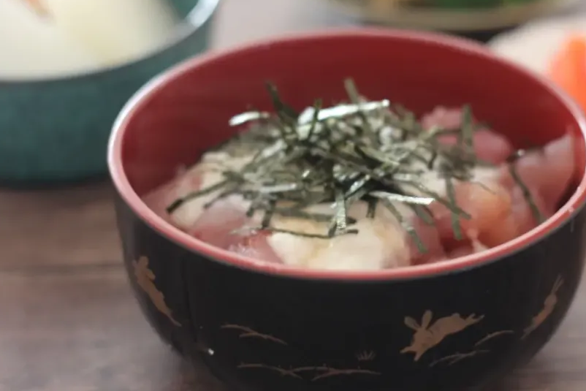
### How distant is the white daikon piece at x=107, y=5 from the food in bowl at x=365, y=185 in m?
Roughly 0.141 meters.

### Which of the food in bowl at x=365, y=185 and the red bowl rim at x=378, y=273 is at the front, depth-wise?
The red bowl rim.

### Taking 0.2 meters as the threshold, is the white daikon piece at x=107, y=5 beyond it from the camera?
Yes.

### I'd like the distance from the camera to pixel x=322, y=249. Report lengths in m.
Roughly 0.302 meters.

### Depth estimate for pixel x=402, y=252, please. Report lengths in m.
Roughly 0.304 meters.

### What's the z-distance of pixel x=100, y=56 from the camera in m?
Roughly 0.413 meters.

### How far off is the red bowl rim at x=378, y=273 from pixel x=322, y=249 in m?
Roughly 0.031 meters.

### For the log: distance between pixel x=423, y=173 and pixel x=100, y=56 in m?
Roughly 0.134 meters.

